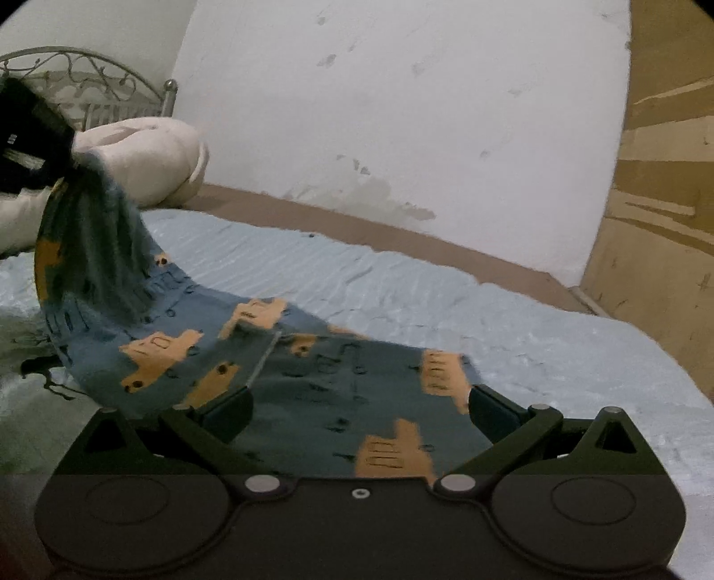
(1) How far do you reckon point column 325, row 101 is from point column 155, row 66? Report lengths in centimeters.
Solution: roughly 101.9 cm
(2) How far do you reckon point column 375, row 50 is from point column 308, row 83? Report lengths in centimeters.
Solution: roughly 34.2 cm
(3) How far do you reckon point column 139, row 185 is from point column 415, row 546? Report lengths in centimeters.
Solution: roughly 80.2 cm
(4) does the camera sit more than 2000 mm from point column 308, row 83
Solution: nope
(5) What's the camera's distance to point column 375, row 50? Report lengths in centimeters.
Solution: roughly 115.2 cm
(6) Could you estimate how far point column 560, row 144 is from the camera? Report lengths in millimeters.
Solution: roughly 1116 mm
